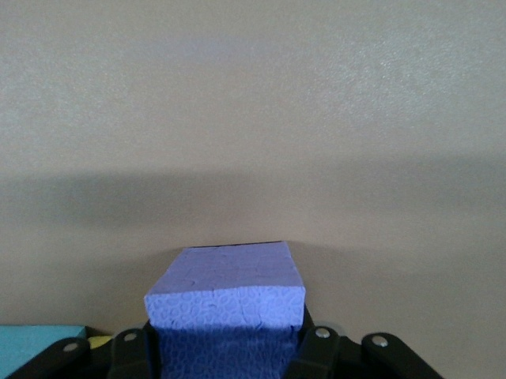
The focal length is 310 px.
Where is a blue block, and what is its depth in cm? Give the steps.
Position in the image: (225, 305)
Edge pixels: (147, 310), (303, 310)
Span in the image = 303 - 147 = 156 px
Real span ≈ 6.0 cm
Distance from the camera = focal length * real span / span in the image = 310 * 6.0 / 156 = 11.9 cm
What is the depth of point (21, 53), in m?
0.16
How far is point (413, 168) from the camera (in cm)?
17.1
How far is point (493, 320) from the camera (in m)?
0.19
